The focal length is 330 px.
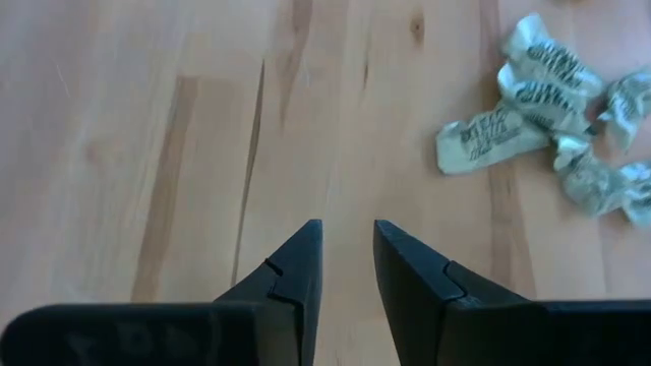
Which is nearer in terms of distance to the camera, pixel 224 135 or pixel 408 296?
pixel 408 296

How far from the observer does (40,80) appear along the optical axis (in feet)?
0.56

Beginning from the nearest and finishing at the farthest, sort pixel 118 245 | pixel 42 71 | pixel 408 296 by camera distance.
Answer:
pixel 408 296 < pixel 118 245 < pixel 42 71

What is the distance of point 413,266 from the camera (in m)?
0.07

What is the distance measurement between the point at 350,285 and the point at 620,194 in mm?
135

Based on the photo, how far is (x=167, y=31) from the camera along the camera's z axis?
18.1 centimetres

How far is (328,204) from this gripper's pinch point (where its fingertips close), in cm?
5.2

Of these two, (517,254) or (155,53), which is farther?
(155,53)

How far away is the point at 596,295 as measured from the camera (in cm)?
15.3

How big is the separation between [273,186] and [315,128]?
37 millimetres

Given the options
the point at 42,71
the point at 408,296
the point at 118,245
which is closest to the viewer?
the point at 408,296

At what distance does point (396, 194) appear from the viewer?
16.2 cm

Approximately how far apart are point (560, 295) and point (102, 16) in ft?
0.90

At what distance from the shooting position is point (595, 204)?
0.512ft

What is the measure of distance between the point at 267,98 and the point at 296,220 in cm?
6.6

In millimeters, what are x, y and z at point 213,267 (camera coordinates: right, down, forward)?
(-50, 40, 151)

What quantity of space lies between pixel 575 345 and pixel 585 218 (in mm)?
161

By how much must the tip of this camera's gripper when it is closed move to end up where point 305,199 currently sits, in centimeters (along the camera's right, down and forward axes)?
(-1.9, -1.0, 5.1)

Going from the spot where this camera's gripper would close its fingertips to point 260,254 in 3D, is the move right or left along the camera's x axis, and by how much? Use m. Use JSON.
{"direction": "left", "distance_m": 0.039}

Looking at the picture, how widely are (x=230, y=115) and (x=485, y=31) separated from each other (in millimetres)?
150

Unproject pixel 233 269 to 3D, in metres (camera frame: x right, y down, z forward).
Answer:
(-0.041, 0.040, 0.151)

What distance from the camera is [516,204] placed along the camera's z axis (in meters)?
0.16

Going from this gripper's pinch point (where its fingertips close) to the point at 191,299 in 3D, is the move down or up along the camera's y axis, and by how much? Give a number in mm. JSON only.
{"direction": "down", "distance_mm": 34}

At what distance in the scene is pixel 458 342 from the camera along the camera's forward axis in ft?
0.19

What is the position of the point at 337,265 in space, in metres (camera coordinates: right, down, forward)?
(0.006, 0.039, 0.153)

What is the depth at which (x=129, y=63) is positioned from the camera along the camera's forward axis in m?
0.17

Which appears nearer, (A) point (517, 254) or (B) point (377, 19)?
(A) point (517, 254)
